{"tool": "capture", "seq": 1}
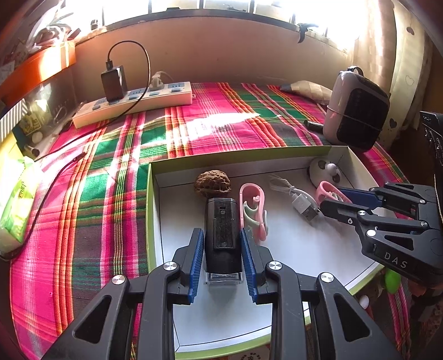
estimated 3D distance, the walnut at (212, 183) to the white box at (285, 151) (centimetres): 8.5
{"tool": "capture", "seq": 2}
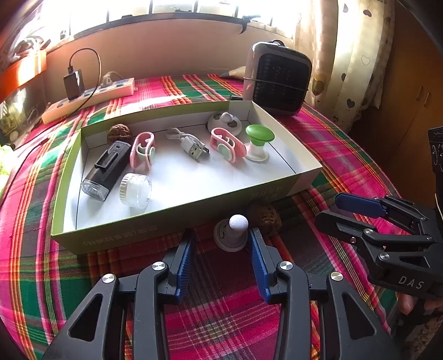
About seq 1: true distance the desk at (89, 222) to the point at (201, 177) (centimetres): 12.3
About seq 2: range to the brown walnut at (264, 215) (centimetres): 12.2
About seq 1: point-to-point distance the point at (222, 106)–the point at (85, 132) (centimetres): 26.4
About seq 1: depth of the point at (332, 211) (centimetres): 13.7
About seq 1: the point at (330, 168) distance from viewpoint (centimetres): 16.8
